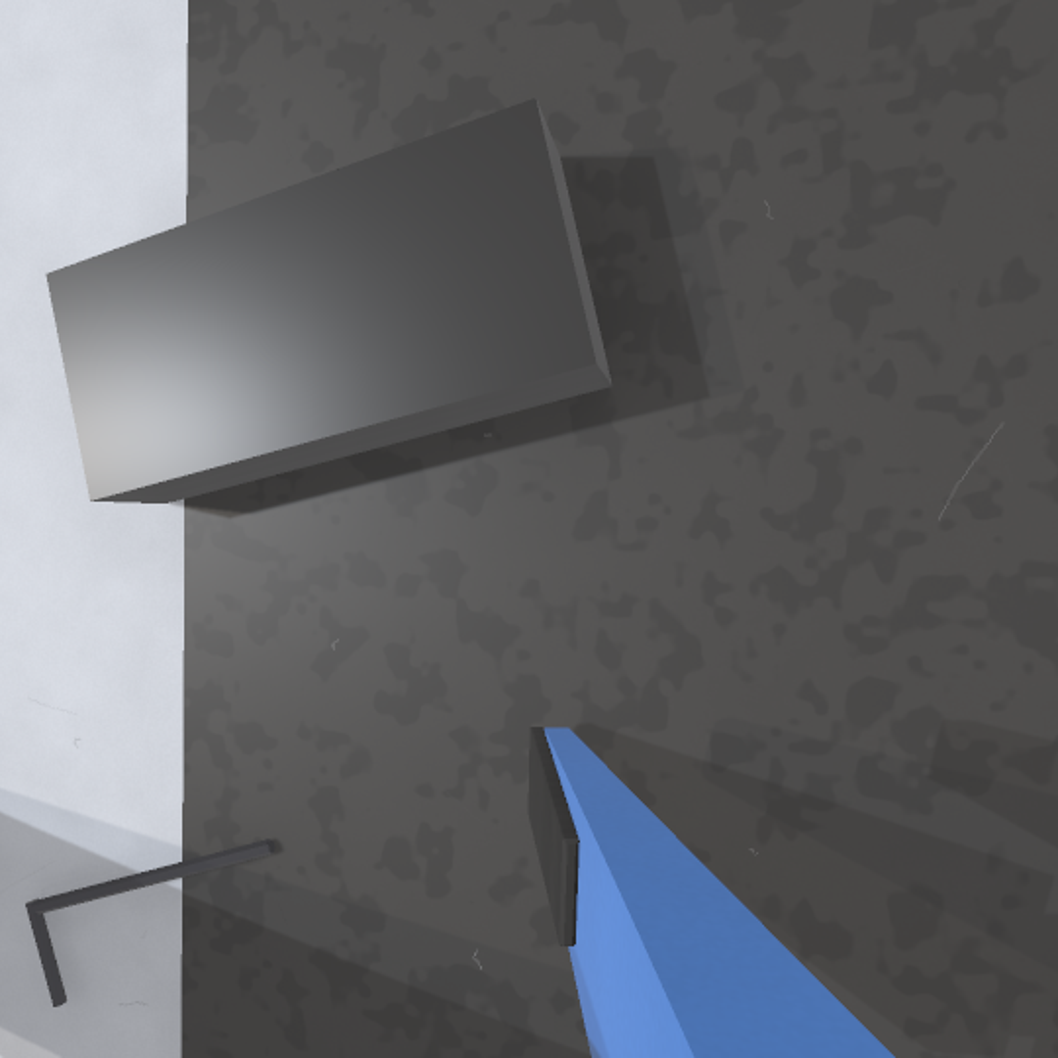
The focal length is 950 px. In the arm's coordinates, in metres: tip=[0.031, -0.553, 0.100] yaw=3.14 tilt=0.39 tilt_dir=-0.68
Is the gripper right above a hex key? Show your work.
Hex key: at (122, 886)
Going straight down, the gripper lands at: (426, 658)
Gap right in the image: about -0.086 m
Gap up in the image: about -0.064 m
Image right, in the arm's axes = (cos(yaw), sin(yaw)) = (cos(3.14), sin(3.14)) = (-1.000, 0.002)
Image up, in the arm's axes = (-sin(yaw), cos(yaw)) = (-0.002, -1.000)
Move = gap right * image right + gap up * image up = -0.086 * (-1.000, 0.002) + (-0.064) * (-0.002, -1.000) = (0.086, 0.064) m
Target = tip + move = (0.031, -0.553) + (0.086, 0.064) = (0.117, -0.489) m
Length of the move = sqrt(0.086^2 + 0.064^2) = 0.107 m
Lined up (within 0.02 m)? 0.107 >= 0.02, so no
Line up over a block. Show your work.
Block: at (332, 316)
Going straight down, the gripper lands at: (426, 658)
Gap right in the image: about -0.011 m
Gap up in the image: about 0.078 m
Image right, in the arm's axes = (cos(yaw), sin(yaw)) = (cos(3.14), sin(3.14)) = (-1.000, 0.002)
Image up, in the arm's axes = (-sin(yaw), cos(yaw)) = (-0.002, -1.000)
Move = gap right * image right + gap up * image up = -0.011 * (-1.000, 0.002) + 0.078 * (-0.002, -1.000) = (0.011, -0.078) m
Target = tip + move = (0.031, -0.553) + (0.011, -0.078) = (0.042, -0.631) m
Length of the move = sqrt(0.011^2 + (-0.078)^2) = 0.079 m
Already lined up (within 0.02 m)? 0.079 >= 0.02, so no
